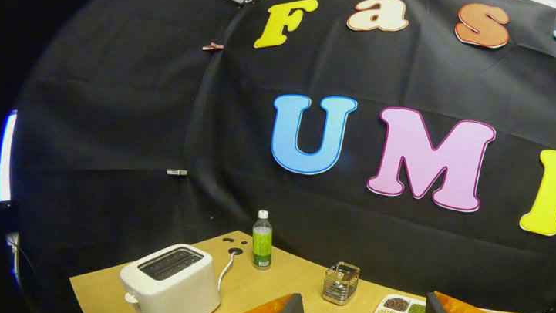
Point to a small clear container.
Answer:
[342,284]

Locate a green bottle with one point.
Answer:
(263,240)

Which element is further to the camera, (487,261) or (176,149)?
(176,149)

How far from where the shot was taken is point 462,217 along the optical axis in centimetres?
55.4

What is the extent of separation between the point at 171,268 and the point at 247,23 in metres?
1.26

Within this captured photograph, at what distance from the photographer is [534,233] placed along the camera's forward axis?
0.40 metres

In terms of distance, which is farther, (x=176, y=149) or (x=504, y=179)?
(x=176, y=149)

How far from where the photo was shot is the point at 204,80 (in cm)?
120.6

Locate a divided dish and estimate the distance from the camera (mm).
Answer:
(401, 312), 462 mm

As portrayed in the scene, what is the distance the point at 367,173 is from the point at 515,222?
49.6 centimetres

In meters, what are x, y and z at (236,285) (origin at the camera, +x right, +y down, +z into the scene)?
(-0.150, 0.403, 0.637)

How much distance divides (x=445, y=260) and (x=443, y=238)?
0.08 m

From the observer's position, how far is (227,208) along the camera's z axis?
1.10m

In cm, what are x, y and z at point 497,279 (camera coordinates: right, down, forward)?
(63.3, 42.0, 45.5)

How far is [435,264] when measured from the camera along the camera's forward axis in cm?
58.7

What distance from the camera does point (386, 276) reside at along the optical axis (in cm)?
68.1

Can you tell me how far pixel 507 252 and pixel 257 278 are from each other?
77.7cm

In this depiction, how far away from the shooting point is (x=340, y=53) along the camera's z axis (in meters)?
0.83

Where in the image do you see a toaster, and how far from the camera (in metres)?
[173,287], 0.388 metres

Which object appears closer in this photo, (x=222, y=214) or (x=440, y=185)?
(x=440, y=185)

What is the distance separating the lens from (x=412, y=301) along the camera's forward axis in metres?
0.50
